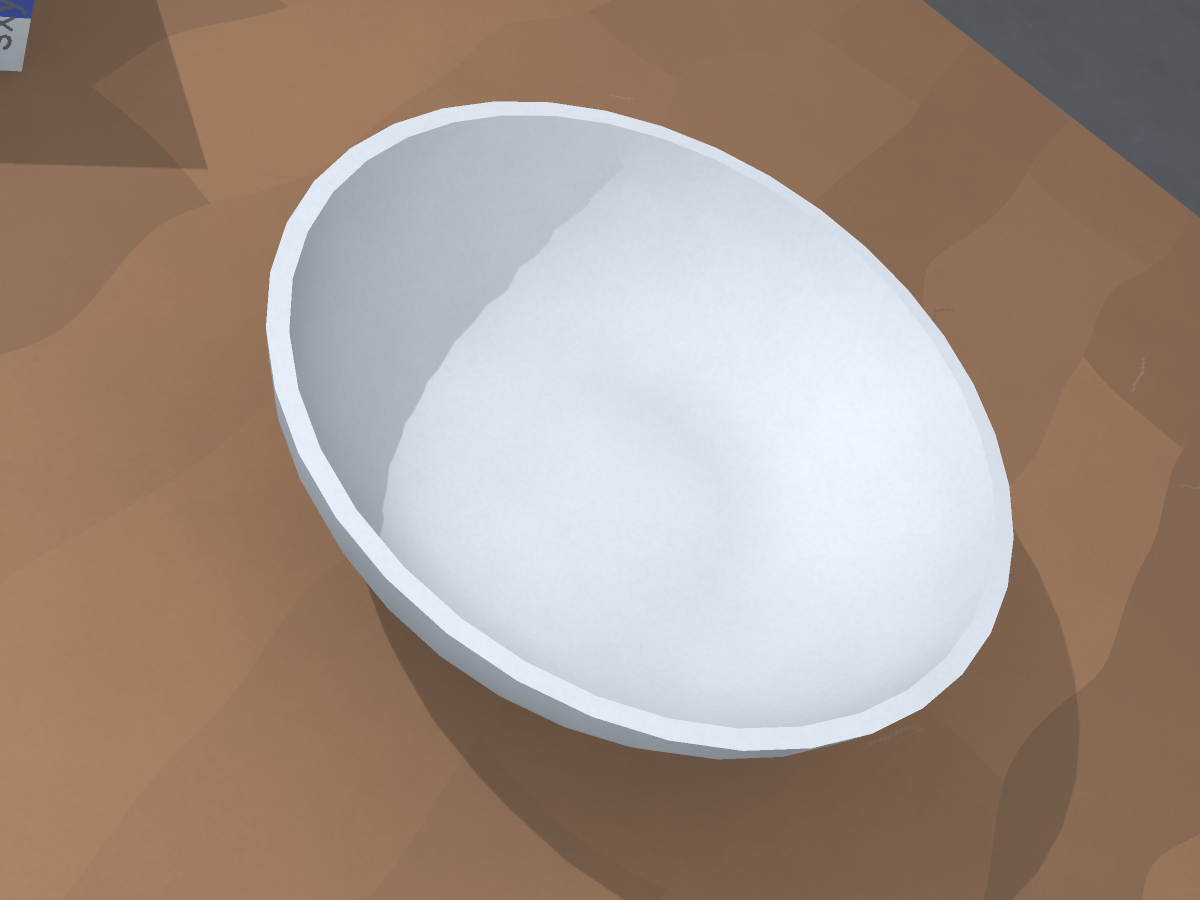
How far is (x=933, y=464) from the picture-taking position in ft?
0.85

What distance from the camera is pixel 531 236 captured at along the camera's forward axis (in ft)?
0.88

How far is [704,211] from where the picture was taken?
274 mm

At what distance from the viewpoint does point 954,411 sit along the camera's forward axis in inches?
10.21

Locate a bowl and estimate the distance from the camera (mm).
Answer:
(635, 432), 263 mm

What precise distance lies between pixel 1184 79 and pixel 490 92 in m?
1.98

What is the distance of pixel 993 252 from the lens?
0.34 m

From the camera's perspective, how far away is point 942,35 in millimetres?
382

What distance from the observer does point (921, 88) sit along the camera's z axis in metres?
0.36

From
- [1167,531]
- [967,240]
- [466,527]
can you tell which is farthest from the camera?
[967,240]

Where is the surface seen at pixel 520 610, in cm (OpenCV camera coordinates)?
(-1.1, 2.2, 23.3)

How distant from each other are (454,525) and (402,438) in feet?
0.05

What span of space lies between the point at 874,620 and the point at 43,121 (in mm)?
148

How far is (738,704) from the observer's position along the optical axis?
230 mm

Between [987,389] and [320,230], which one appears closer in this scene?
[320,230]

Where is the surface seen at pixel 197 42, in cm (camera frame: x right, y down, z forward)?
(-6.8, -6.9, 28.3)

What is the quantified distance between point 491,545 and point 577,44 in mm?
127

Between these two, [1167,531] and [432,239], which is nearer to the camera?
[432,239]
